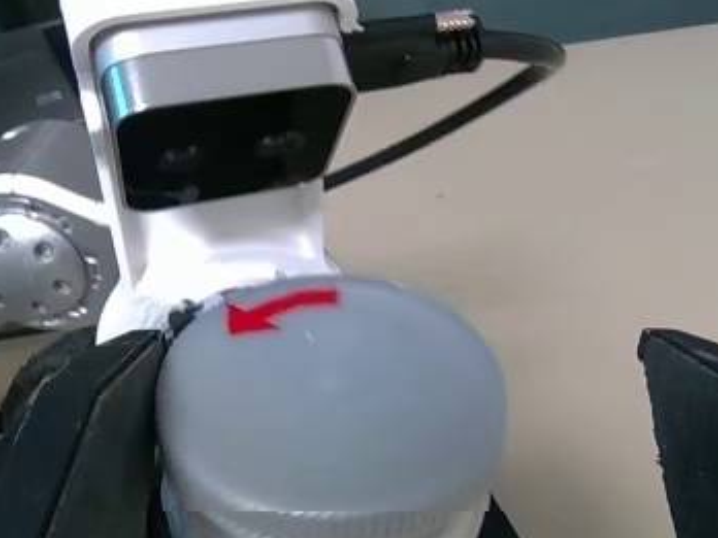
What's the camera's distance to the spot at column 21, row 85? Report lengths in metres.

0.609 m

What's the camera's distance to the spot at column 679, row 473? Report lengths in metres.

0.110 m

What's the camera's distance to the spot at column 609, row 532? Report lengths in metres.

0.327 m

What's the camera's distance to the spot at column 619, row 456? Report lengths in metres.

0.359 m

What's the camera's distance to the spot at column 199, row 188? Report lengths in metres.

0.175 m

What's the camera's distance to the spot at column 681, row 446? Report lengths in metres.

0.110 m

